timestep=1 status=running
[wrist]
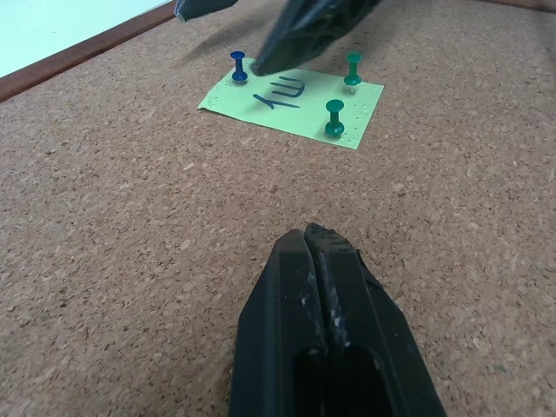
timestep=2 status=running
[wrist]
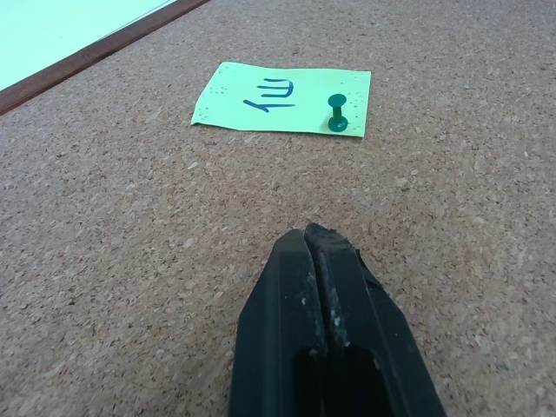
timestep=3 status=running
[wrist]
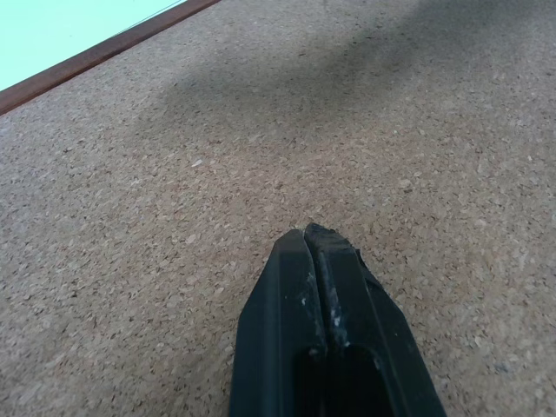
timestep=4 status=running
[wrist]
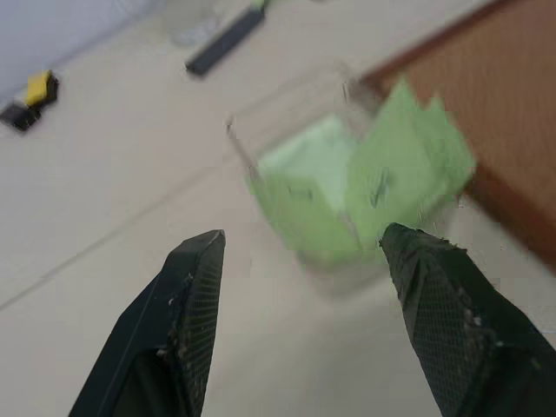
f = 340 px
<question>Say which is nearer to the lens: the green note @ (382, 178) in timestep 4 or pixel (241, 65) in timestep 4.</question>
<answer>The green note @ (382, 178) in timestep 4.</answer>
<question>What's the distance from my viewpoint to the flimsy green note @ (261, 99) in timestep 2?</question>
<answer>15.6 cm.</answer>
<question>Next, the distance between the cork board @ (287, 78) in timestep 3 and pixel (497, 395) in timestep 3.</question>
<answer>Close to 14.8 cm.</answer>
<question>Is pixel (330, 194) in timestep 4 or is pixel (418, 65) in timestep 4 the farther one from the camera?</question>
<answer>Pixel (418, 65) in timestep 4, it's more distant.</answer>
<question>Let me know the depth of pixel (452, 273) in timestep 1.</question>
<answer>Depth: 10.1 cm.</answer>
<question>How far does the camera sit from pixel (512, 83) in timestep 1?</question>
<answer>About 16.4 cm.</answer>
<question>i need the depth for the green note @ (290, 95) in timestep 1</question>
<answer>It's about 16.1 cm away.</answer>
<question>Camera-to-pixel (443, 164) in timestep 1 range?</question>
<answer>13.0 cm or so.</answer>
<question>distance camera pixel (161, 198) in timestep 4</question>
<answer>The depth is 32.0 cm.</answer>
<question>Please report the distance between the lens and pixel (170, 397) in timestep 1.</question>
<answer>Estimated at 8.2 cm.</answer>
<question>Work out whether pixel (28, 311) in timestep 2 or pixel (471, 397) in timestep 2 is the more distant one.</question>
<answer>Looks like pixel (28, 311) in timestep 2.</answer>
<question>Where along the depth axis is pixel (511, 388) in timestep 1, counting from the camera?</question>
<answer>Estimated at 8.2 cm.</answer>
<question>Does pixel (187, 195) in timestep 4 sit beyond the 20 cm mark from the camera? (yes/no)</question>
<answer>yes</answer>
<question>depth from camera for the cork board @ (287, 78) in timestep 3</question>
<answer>Its depth is about 16.7 cm.</answer>
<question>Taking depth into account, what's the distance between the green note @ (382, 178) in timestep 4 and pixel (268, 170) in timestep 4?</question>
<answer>It's about 10.7 cm.</answer>
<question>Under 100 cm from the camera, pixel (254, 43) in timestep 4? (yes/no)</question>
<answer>yes</answer>
